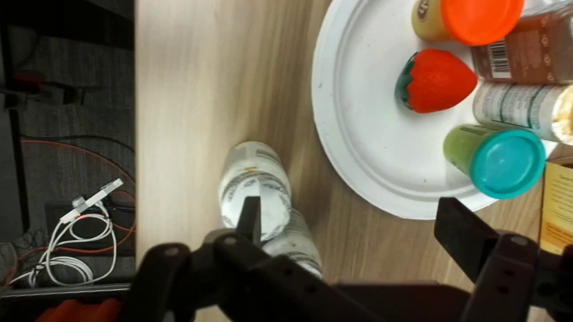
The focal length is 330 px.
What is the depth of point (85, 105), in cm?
123.3
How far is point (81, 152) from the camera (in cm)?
127.8
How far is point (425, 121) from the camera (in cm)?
27.0
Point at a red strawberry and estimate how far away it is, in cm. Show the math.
Pixel: (434, 80)
Opposite edges: (411, 78), (473, 89)
Size in pixels = sqrt((473 - 411)^2 + (89 - 78)^2) = 63 px
Real size ≈ 4.1 cm
Depth = focal length * real size / size in pixels = 330 * 4.1 / 63 = 21.5 cm
